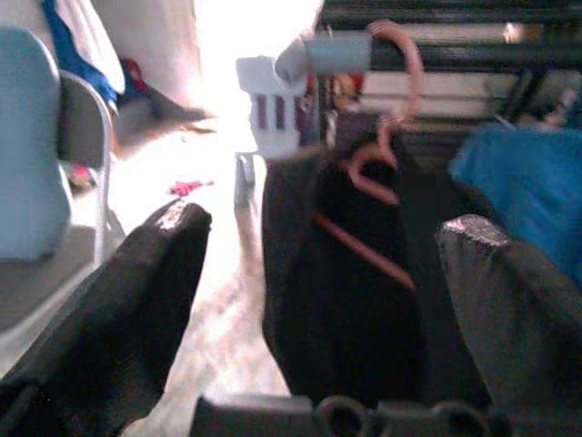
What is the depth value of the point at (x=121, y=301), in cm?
6.0
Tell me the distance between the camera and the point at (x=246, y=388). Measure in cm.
89.1
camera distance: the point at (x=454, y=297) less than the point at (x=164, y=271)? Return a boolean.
false
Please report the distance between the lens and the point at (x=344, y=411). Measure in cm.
5.9
